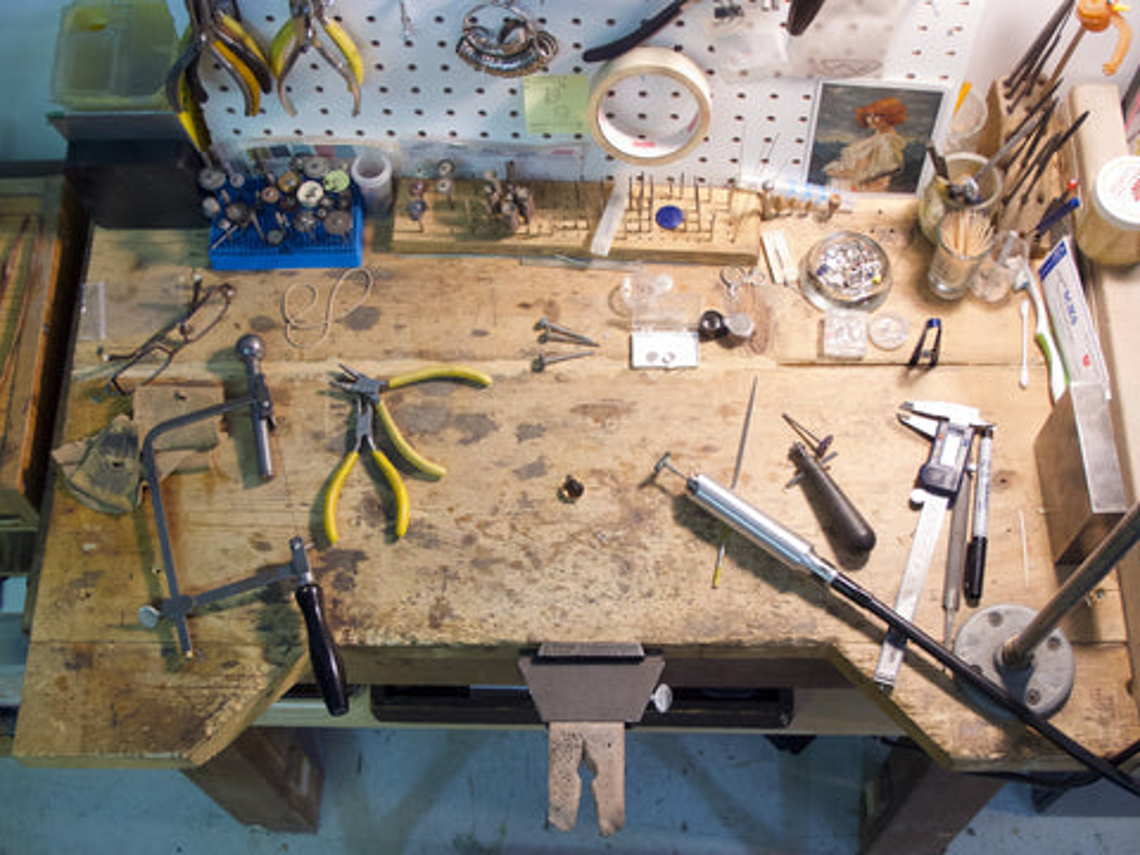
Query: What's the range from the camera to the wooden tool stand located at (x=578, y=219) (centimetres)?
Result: Around 133.4 centimetres.
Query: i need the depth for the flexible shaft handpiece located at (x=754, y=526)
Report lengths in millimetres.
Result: Around 1173 millimetres.
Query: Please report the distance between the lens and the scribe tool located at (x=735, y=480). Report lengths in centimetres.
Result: Around 122.0 centimetres.
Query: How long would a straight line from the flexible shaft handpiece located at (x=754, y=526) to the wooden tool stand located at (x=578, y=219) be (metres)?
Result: Around 0.327 metres.
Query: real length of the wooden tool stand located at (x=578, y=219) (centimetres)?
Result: Around 30.9 centimetres.
